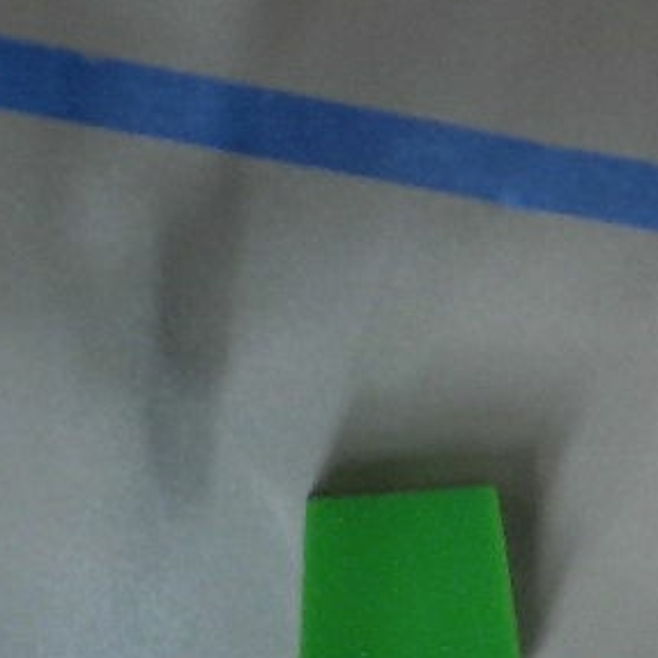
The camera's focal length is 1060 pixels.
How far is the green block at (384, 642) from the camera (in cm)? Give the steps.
True size ≈ 3.0 cm
Opposite edges: (302, 645), (516, 639)
Size in the image = √((516 − 302)² + (645 − 639)²) = 214 px
Depth = focal length × true size / size in the image = 1060 × 3.0 / 214 = 14.9 cm
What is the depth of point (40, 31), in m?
0.122
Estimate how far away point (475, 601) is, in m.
0.155
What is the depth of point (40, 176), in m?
0.134
